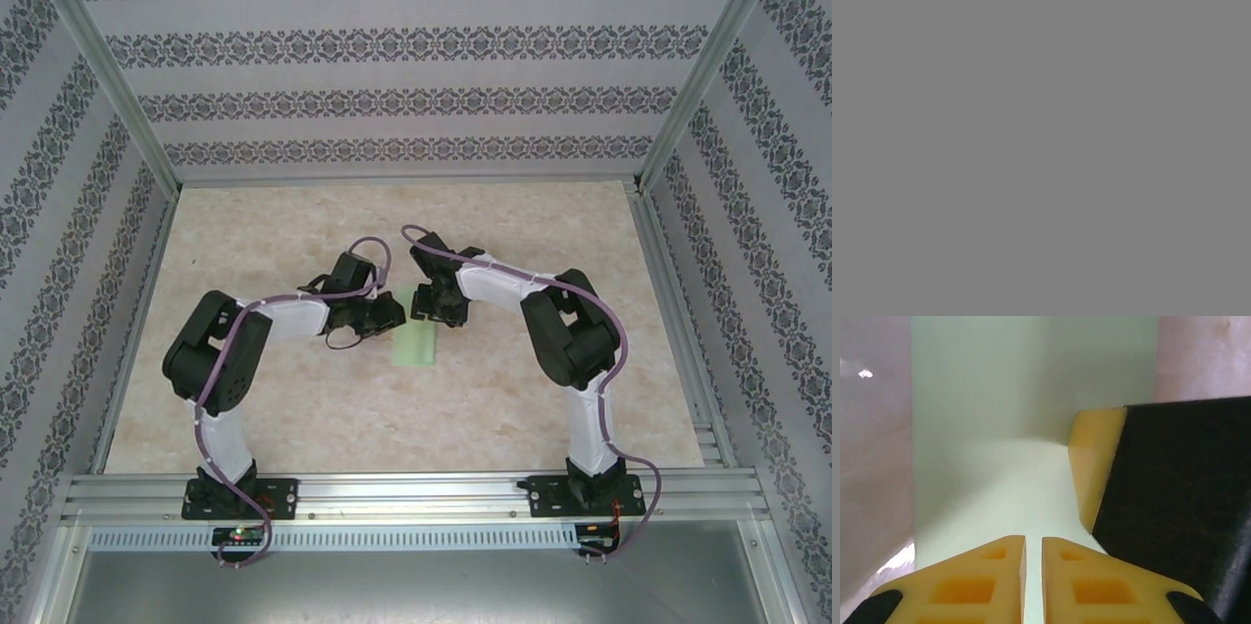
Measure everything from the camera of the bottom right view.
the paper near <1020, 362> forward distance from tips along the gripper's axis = 4 cm
